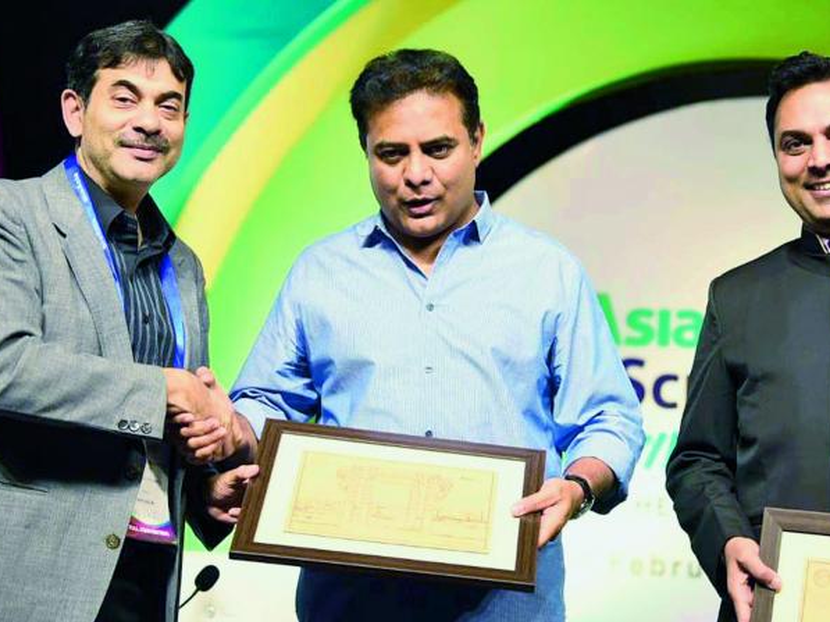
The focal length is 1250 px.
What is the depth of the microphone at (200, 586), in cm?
346.1
